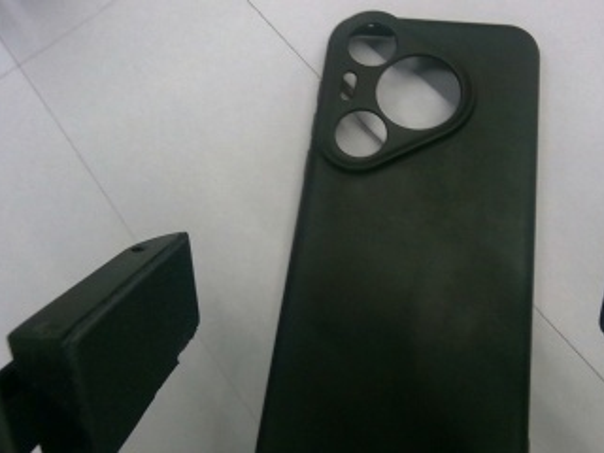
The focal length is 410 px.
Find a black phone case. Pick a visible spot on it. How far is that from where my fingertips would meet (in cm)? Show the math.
Where the fingertips would meet: at (392, 250), depth ≈ 11.2 cm
Black phone case: at (401, 374), depth ≈ 12.1 cm
Ahead = object depth - fingertip depth = 12.1 - 11.2 = 0.9 cm
Right of the fingertips ≈ 0.3 cm
Down from the fingertips ≈ 3.8 cm
Straight-line distance = sqrt(ahead^2 + right^2 + down^2) = sqrt(0.9^2 + 0.3^2 + 3.8^2) = 3.9 cm
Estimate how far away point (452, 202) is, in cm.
13.5
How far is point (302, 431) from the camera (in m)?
0.119
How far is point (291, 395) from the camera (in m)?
0.122
